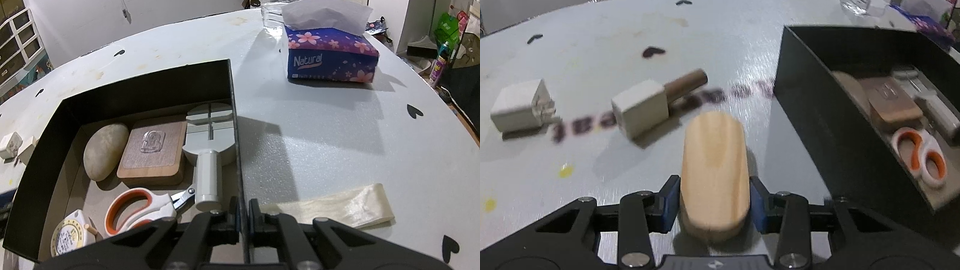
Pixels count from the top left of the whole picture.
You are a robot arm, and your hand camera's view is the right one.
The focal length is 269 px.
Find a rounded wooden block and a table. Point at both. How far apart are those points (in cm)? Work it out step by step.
Rounded wooden block: pixel (714, 170), depth ≈ 14.1 cm
Table: pixel (733, 30), depth ≈ 33.9 cm
Offset in the image plane ≈ 14.6 cm
Depth offset = 33.9 − 14.1 = 19.8 cm
Distance = √(offset in the image plane² + depth offset²) = √(14.6² + 19.8²) = 24.6 cm
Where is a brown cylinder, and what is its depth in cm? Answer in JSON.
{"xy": [687, 85], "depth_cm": 21.6}
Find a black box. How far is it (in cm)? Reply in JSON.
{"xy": [837, 131], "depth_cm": 15.2}
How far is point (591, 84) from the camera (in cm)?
25.0
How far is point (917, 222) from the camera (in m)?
0.091
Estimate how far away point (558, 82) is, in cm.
25.3
